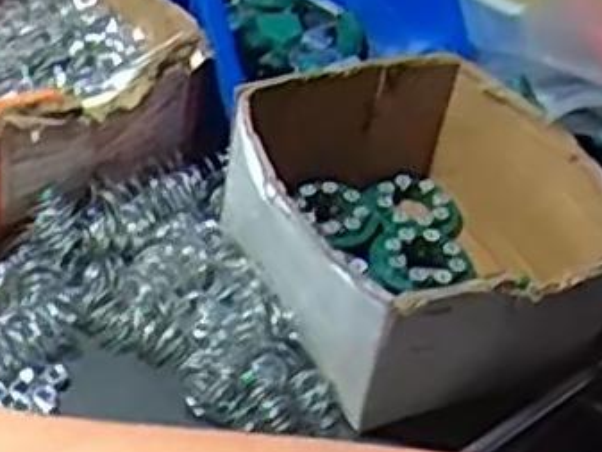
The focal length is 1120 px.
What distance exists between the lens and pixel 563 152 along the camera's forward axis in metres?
0.489

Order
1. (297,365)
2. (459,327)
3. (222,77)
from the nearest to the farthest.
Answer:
(459,327), (297,365), (222,77)

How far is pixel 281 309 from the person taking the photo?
1.553ft

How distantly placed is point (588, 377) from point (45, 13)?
311 mm

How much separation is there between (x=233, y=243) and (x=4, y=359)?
4.59 inches

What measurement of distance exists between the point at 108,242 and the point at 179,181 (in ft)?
0.159

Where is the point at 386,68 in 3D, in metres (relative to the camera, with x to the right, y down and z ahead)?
(0.038, -0.071, 0.511)

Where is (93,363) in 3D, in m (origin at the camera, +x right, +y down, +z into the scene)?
(-0.087, 0.058, 0.464)

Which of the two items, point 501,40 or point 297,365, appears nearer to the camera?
point 297,365

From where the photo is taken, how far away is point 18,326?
450 mm

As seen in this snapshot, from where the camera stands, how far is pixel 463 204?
55.0cm

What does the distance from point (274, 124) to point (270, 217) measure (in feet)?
0.218

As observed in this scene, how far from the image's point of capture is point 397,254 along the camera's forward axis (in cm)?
50.3

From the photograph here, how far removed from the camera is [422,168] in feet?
1.824

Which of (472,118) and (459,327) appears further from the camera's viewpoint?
(472,118)

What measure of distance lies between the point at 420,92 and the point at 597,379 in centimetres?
14.9

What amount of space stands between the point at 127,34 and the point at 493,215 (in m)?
0.195

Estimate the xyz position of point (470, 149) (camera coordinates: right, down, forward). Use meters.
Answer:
(0.079, -0.036, 0.536)

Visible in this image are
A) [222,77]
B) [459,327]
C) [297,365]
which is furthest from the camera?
[222,77]

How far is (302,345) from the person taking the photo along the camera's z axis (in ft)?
1.538

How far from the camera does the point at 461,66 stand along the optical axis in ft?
1.708

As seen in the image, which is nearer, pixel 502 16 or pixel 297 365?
pixel 297 365

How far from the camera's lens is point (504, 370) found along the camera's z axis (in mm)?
439
